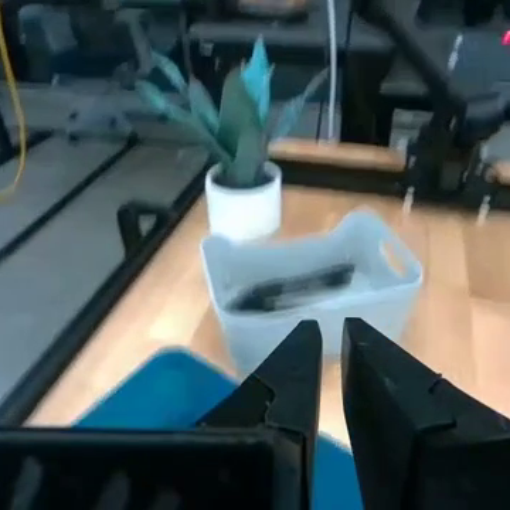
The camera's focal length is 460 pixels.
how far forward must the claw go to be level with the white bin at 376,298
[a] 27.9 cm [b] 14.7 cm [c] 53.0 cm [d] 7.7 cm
[a]
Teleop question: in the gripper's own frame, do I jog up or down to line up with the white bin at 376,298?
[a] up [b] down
[b]
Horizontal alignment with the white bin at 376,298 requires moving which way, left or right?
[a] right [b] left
[a]
